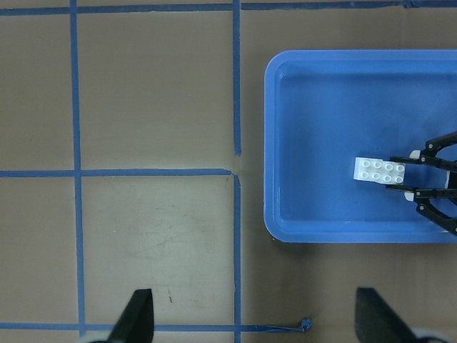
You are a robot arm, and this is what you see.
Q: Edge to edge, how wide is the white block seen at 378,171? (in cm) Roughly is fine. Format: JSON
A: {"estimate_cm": 3}
